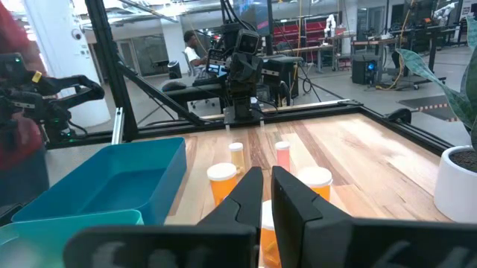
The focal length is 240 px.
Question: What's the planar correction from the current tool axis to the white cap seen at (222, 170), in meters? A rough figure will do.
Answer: left by 0.04 m and down by 0.11 m

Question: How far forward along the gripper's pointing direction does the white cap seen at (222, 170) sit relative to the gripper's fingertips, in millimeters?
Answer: 210 mm

